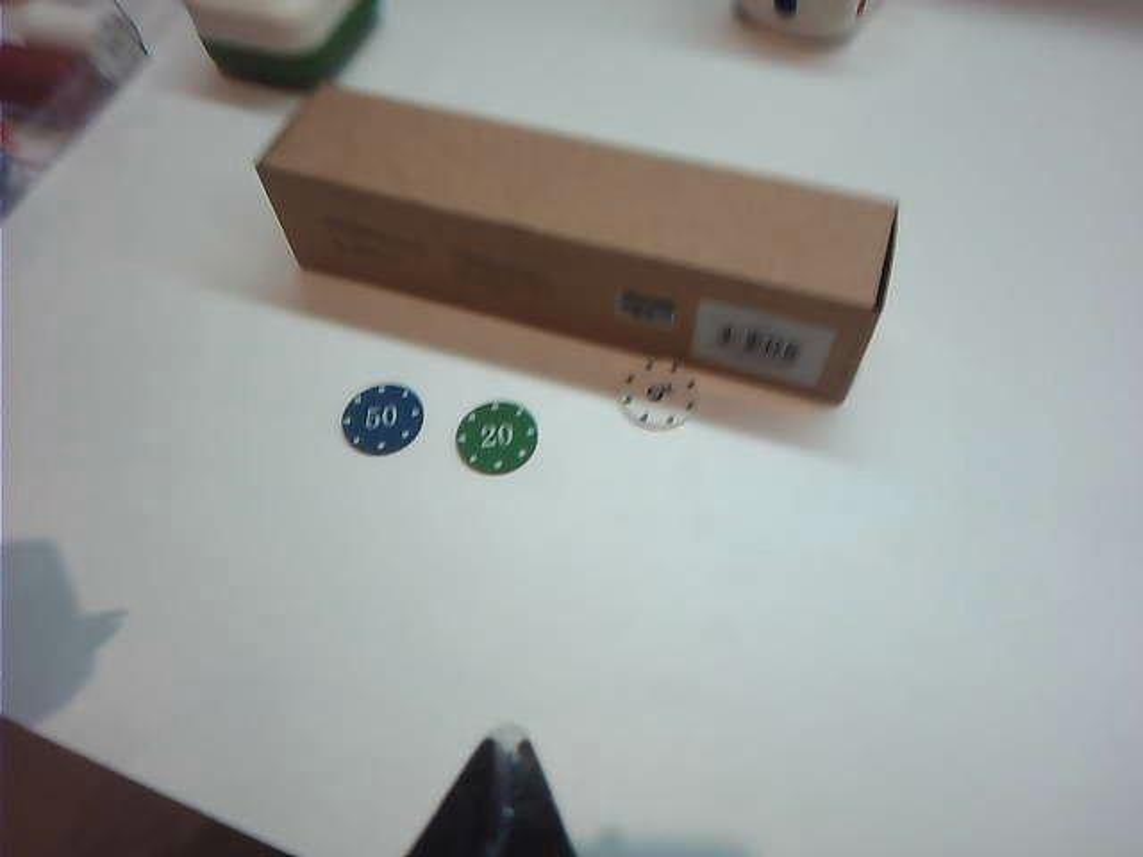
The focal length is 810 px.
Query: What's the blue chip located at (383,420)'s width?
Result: 0.038 m
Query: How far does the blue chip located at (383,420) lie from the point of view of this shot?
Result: 0.386 m
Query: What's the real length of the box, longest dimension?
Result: 0.289 m
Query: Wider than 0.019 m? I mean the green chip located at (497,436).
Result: yes
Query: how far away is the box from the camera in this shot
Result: 0.338 m
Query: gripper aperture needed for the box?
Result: 0.090 m
